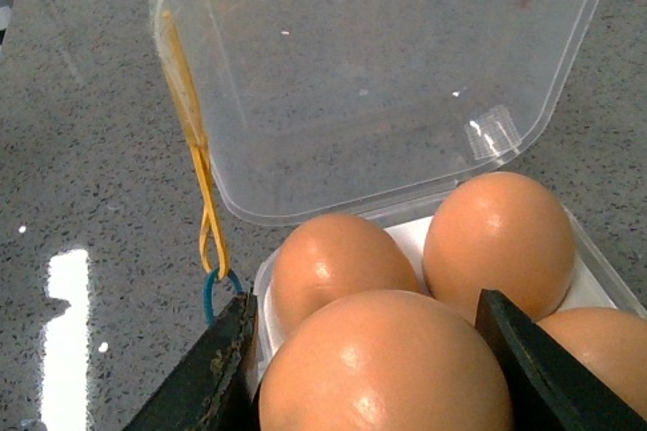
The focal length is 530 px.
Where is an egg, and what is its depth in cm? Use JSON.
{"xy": [499, 234], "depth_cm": 13.8}
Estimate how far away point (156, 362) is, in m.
0.19
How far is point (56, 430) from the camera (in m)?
0.17
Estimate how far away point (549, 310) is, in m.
0.14
